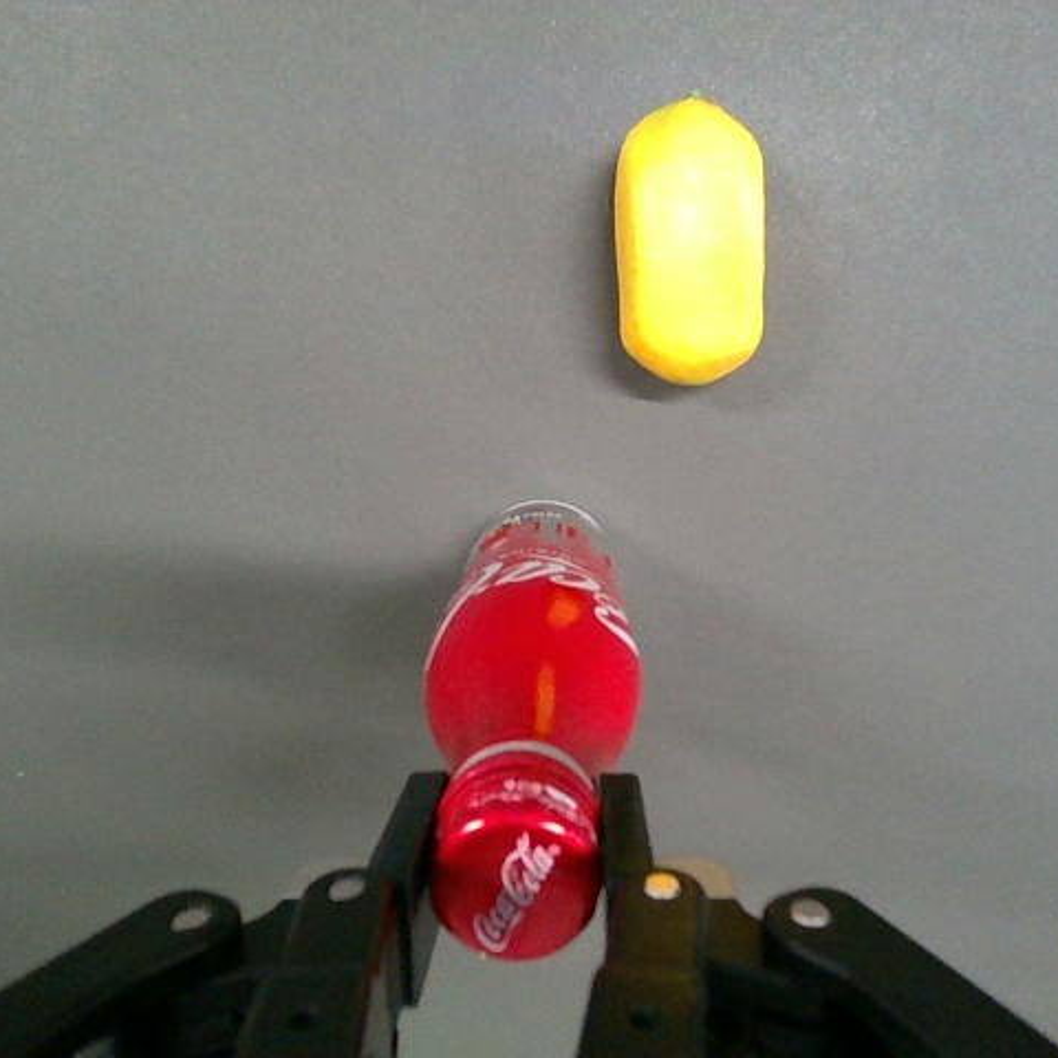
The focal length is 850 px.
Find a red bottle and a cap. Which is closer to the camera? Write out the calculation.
Red bottle: at (534, 660), depth: about 17.3 cm
Cap: at (519, 810), depth: about 12.6 cm
Comparison: 12.6 < 17.3
Closer to the camera: cap
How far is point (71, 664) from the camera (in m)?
0.308
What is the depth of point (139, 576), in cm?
30.2
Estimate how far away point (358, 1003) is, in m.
0.088
